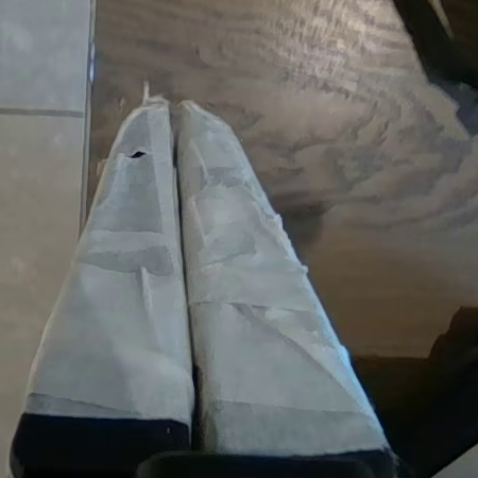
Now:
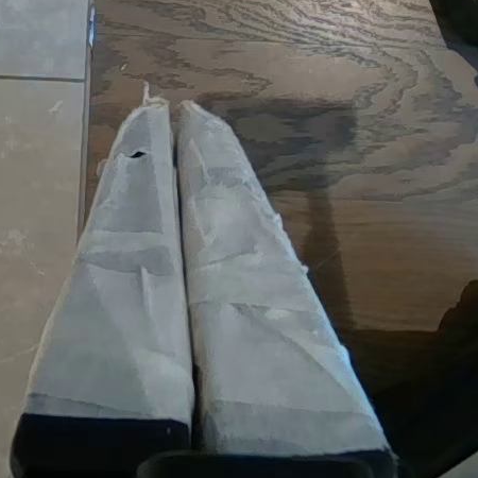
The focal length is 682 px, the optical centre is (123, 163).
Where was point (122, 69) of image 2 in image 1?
[120, 103]
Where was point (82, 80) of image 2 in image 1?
[82, 114]
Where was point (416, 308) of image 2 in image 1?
[408, 334]
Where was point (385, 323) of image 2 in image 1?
[378, 349]
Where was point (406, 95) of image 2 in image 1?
[391, 127]
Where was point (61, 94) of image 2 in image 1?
[62, 127]
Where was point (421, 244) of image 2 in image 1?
[410, 272]
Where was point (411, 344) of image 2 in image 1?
[404, 371]
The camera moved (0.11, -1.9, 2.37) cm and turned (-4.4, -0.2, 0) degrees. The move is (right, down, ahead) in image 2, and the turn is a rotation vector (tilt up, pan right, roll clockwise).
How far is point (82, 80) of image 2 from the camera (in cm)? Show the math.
Same point in image 1: (82, 114)
Lens distortion: small
Corrected for the turn = (82, 114) rotated by (4.4, 0.2, 0) degrees = (84, 61)
Shift in y = 61 - 80 = -19 px
Pixels from centre = 61 - 163 = -102 px
Depth = (focal length * move down - pixels from centre * move ahead) / shift = (682 * (-1.9) - (-102) * 2.37) / (-19) = (-1295.8 - (-241.74)) / (-19) = -1054.06 / (-19) = 55.5 cm
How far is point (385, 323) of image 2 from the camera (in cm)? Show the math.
Same point in image 1: (378, 349)
Lens distortion: small
Corrected for the turn = (378, 349) rotated by (4.4, 0.2, 0) degrees = (376, 294)
Shift in y = 294 - 323 = -29 px
Pixels from centre = 294 - 163 = 131 px
Depth = (focal length * move down - pixels from centre * move ahead) / shift = (682 * (-1.9) - 131 * 2.37) / (-29) = (-1295.8 - 310.47) / (-29) = -1606.27 / (-29) = 55.4 cm
